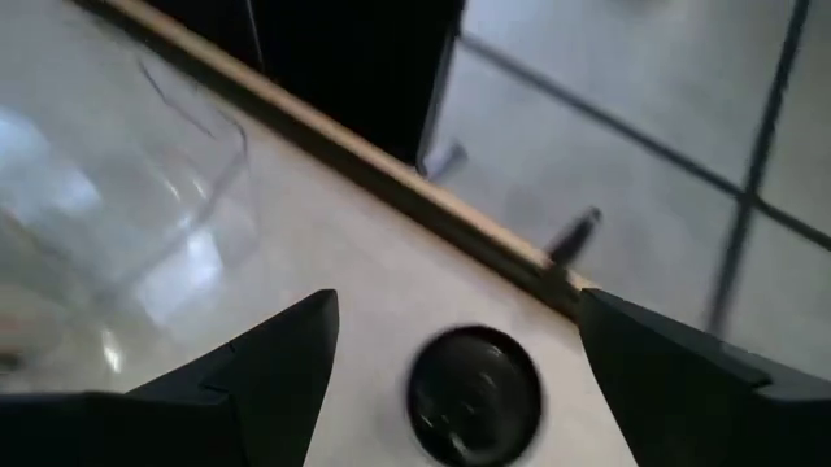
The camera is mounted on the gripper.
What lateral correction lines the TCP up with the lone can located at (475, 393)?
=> right: 1.0 centimetres
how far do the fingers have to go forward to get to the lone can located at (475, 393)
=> approximately 3.7 centimetres
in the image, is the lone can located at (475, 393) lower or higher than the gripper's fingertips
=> lower
